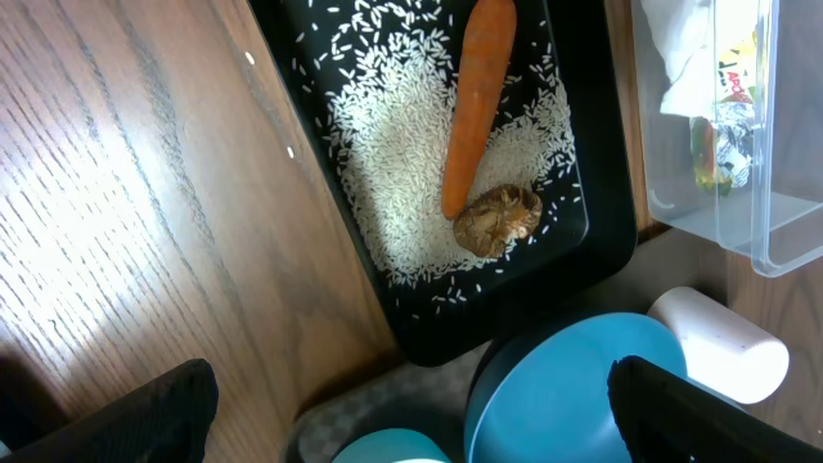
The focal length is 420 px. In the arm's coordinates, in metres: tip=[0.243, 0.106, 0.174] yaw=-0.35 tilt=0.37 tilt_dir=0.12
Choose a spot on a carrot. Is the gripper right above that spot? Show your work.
Carrot: pixel (493, 19)
Going straight down, the gripper lands at: (318, 206)
Gap right in the picture ≈ 0.099 m
Gap up in the picture ≈ 0.108 m
Picture right, in the arm's axes = (cos(yaw), sin(yaw)) = (cos(-0.35), sin(-0.35)) = (0.939, -0.343)
Picture up, in the arm's axes = (-sin(yaw), cos(yaw)) = (0.343, 0.939)
Move = gap right × picture right + gap up × picture up = 0.099 × (0.939, -0.343) + 0.108 × (0.343, 0.939) = (0.130, 0.067) m
Goal = tip + move = (0.243, 0.106) + (0.130, 0.067) = (0.373, 0.173) m
Distance to move = √(0.130² + 0.067²) = 0.146 m
Lined up (within 0.02 m)? 0.146 ≥ 0.02, so no
